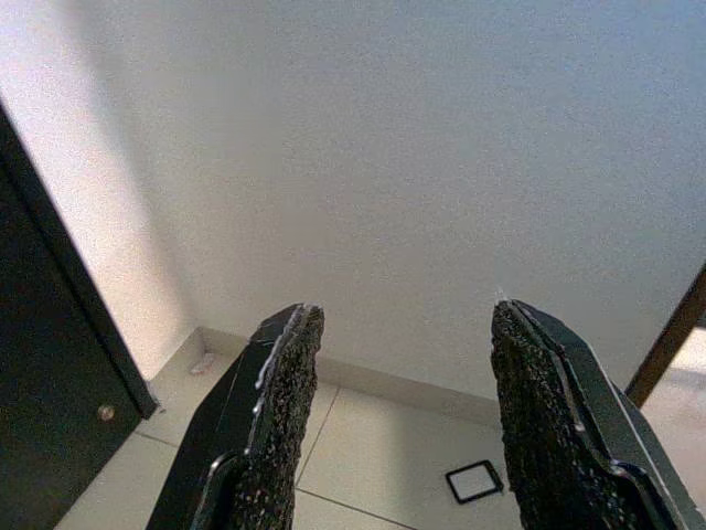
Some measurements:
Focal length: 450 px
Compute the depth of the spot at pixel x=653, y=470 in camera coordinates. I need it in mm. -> ~61 mm
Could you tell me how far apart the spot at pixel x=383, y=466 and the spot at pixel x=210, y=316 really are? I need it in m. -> ~0.484 m
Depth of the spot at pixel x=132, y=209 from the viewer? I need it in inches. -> ~34.0 in
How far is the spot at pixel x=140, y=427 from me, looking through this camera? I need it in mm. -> ~1003 mm
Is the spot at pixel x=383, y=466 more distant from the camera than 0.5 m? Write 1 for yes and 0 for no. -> 1
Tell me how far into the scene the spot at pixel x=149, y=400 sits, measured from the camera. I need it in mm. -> ~1024 mm
